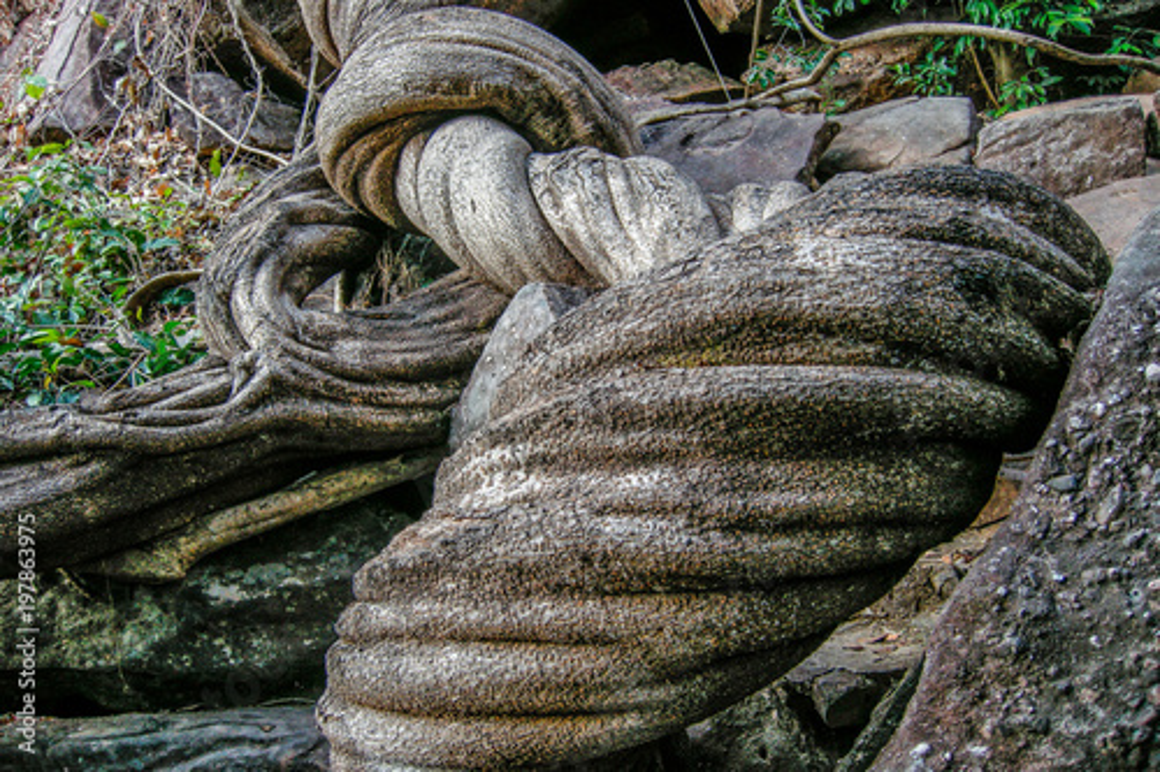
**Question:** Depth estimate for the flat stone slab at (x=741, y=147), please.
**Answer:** About 8 feet from the camera.

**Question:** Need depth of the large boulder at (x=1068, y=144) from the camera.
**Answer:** 7 feet, roughly.

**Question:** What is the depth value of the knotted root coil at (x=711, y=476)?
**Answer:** Close to 4 feet.

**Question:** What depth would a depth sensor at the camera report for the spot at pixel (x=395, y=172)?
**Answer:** 7 feet from the camera.

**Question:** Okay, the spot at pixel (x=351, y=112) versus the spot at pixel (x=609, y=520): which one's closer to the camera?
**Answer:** Closer: the spot at pixel (x=609, y=520)

